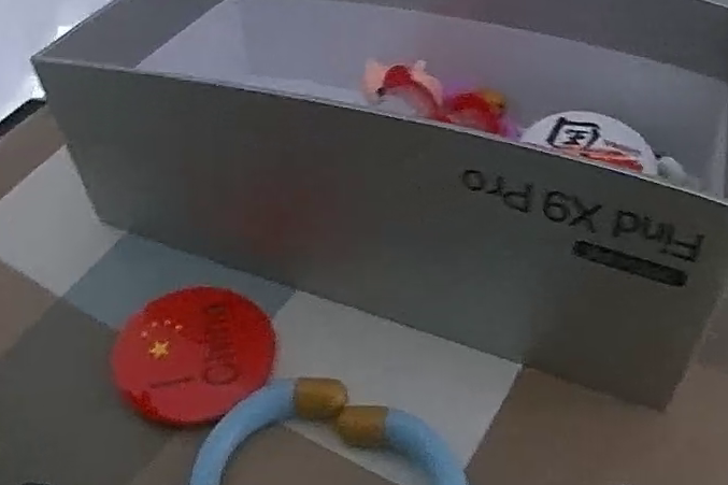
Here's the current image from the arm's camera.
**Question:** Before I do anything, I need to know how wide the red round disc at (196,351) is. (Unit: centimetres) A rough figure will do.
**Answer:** 4

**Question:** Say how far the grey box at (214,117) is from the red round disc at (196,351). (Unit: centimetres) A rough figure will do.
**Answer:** 6

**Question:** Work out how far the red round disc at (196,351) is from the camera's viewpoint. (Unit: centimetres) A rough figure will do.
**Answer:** 16

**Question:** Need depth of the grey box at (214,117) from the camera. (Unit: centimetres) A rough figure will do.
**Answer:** 14

